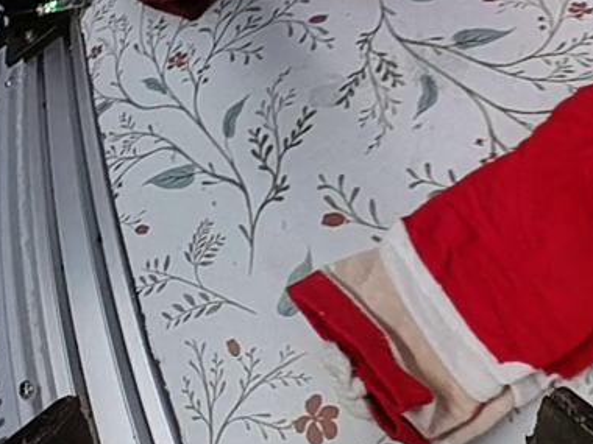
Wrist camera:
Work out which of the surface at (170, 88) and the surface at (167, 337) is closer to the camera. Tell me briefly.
The surface at (167, 337), I think.

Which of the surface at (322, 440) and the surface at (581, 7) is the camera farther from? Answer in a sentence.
The surface at (581, 7) is the more distant one.

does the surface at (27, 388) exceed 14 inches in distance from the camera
Nope

